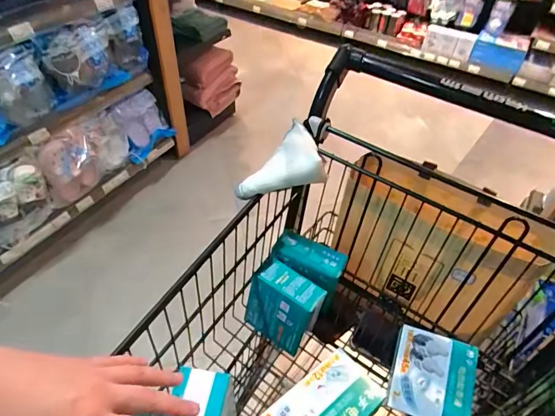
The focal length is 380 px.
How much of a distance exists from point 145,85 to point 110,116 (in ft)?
0.700

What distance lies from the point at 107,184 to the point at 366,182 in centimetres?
140.3

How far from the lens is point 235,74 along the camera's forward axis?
2.187m

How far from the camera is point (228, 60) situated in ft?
6.957

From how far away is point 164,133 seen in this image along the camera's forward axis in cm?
194.8

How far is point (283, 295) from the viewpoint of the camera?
531 millimetres

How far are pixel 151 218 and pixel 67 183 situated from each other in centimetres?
39.9

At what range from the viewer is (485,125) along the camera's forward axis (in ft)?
7.557

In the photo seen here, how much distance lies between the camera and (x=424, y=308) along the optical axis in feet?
2.014

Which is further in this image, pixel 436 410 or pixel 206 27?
pixel 206 27

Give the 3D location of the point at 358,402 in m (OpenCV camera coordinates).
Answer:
(0.105, 0.251, 0.489)

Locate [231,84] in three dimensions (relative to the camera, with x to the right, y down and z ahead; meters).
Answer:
(-0.267, -0.724, 2.211)

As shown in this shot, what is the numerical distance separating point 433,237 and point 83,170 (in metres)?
1.424

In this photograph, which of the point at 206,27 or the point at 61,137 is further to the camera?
the point at 206,27

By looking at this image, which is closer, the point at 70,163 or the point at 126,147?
the point at 70,163

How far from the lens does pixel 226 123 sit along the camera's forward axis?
2.480m

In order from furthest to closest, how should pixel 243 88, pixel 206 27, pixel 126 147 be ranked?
pixel 243 88
pixel 206 27
pixel 126 147

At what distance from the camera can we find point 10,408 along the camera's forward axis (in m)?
0.251

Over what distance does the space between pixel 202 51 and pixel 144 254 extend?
3.414 ft

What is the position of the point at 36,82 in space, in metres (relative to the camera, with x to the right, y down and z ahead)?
(-0.816, -0.424, 1.284)

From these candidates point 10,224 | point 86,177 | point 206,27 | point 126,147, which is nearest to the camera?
point 10,224

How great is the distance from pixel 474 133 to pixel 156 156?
1909mm

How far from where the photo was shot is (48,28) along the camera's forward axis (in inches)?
47.41
